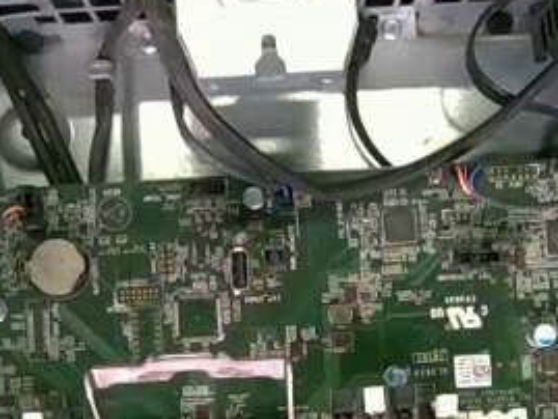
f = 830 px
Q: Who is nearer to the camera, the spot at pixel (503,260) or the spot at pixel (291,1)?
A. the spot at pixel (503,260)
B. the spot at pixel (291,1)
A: B.
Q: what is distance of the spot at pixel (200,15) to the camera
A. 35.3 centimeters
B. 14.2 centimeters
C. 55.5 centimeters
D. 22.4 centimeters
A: D.
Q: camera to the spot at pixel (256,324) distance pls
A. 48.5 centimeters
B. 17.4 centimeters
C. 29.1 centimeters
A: C.
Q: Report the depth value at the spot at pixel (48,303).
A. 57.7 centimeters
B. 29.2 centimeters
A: B.
